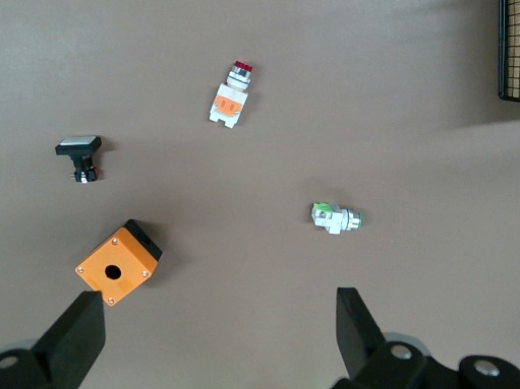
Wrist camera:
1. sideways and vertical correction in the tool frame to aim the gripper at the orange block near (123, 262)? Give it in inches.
The gripper should go 5.9 inches to the left and 4.5 inches down.
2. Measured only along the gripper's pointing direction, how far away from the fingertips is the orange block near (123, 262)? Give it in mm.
335 millimeters.
